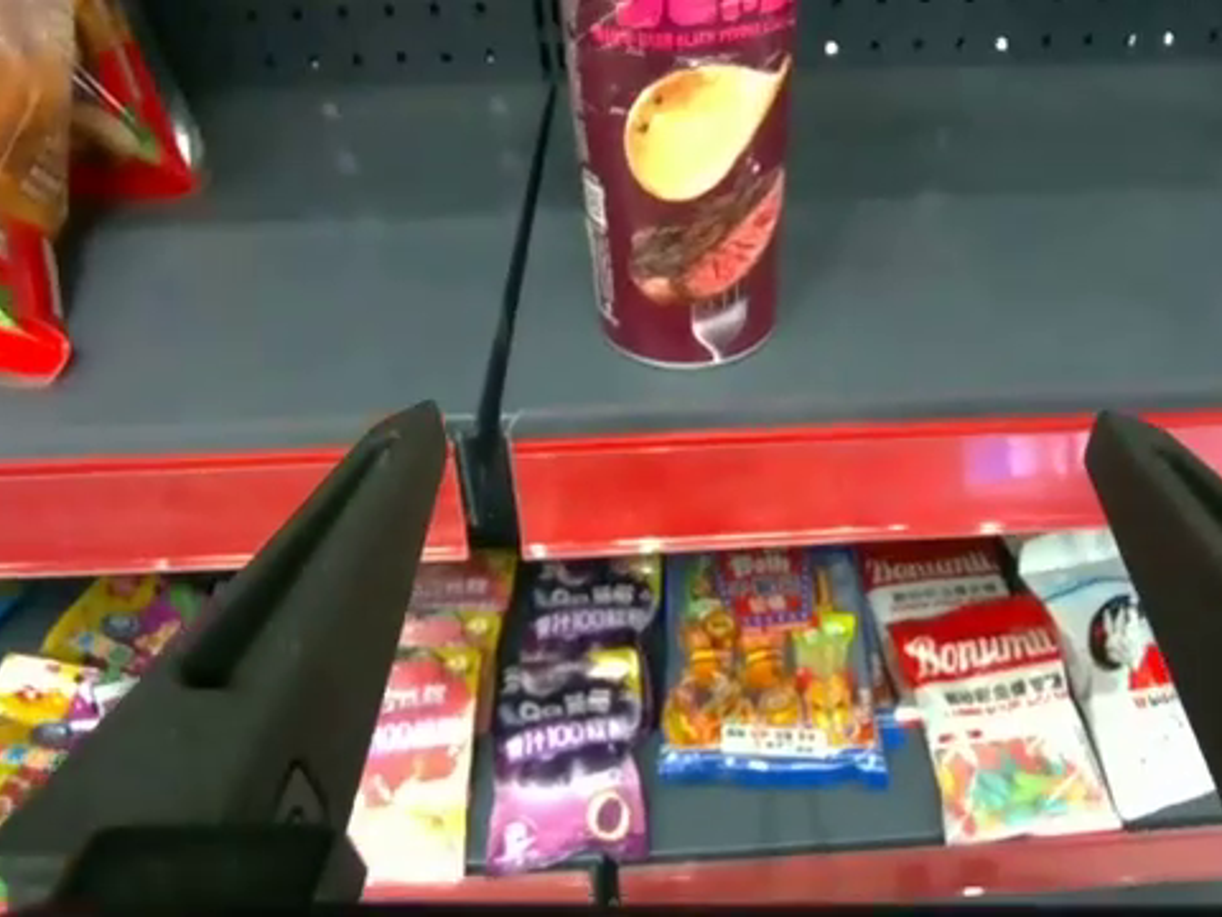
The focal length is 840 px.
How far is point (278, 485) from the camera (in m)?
0.268
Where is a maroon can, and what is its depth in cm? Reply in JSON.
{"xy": [678, 62], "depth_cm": 21.5}
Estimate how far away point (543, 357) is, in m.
0.290
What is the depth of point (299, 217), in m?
0.364
